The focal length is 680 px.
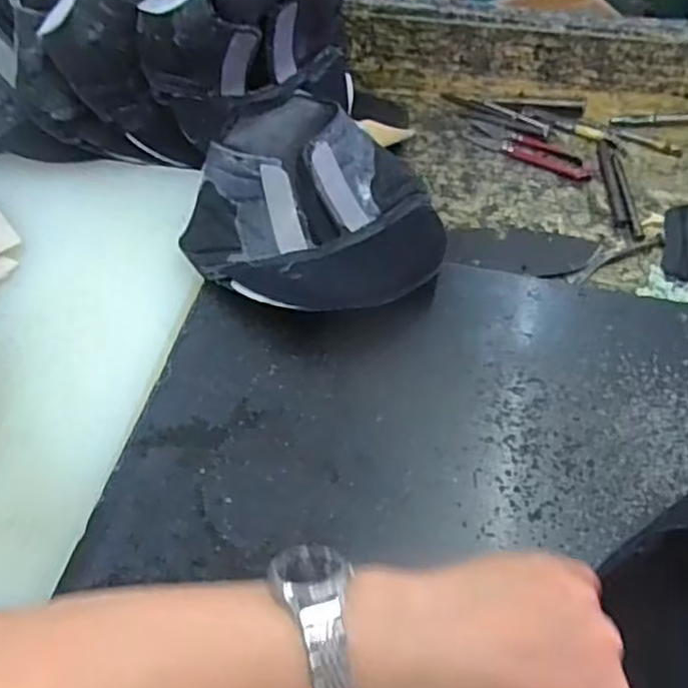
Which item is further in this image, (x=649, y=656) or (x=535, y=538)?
(x=535, y=538)

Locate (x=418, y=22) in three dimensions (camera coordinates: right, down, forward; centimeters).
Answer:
(6.3, -27.4, 57.4)

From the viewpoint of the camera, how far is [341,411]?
415 millimetres

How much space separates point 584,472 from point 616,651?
0.481ft

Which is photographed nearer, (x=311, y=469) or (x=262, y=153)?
(x=311, y=469)

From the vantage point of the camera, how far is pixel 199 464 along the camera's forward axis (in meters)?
0.401

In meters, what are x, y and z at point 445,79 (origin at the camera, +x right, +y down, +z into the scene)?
(0.092, -0.240, 0.613)

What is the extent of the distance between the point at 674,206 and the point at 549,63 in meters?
0.163

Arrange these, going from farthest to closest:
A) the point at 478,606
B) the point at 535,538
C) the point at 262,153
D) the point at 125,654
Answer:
the point at 262,153 > the point at 535,538 > the point at 478,606 > the point at 125,654

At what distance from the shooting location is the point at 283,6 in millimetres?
517

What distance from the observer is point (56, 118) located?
53.9cm

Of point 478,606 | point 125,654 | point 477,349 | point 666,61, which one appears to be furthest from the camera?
point 666,61

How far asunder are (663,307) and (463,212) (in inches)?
6.77

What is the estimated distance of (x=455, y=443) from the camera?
397mm

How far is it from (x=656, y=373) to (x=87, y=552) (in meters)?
0.351

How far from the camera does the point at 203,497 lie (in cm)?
38.9

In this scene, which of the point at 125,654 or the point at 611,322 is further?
the point at 611,322

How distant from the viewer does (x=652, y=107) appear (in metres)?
0.580

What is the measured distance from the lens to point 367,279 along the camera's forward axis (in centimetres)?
44.1

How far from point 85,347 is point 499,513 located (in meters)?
0.290

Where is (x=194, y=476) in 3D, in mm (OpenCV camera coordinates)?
(-88, 78, 397)

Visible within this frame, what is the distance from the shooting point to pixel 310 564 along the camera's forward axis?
24.3cm

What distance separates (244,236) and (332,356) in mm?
112
